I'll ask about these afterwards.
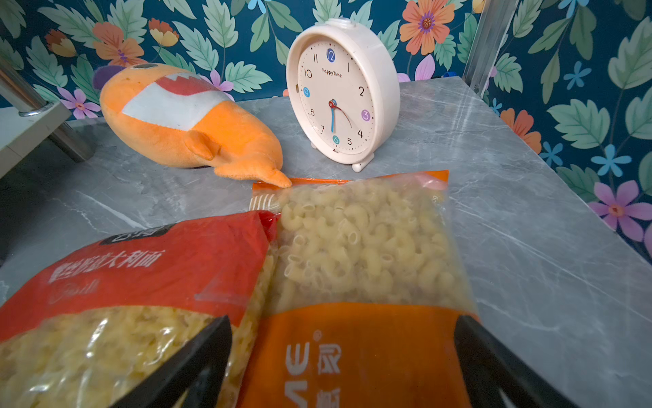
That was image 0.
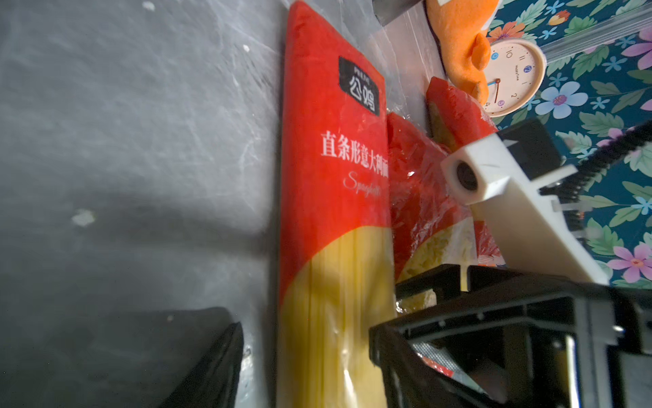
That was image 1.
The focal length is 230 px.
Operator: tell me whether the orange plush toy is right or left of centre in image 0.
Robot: left
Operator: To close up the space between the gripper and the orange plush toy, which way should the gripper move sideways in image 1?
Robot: right
